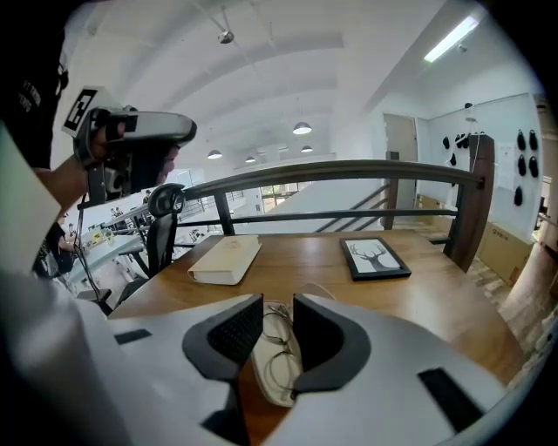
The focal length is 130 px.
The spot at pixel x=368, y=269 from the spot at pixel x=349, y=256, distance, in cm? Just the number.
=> 6.9
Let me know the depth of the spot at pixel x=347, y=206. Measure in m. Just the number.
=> 1.902
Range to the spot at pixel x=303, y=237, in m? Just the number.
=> 0.511
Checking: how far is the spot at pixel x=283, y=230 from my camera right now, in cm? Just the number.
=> 214.9
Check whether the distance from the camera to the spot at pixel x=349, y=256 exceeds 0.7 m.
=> nope
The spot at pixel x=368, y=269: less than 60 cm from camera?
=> yep
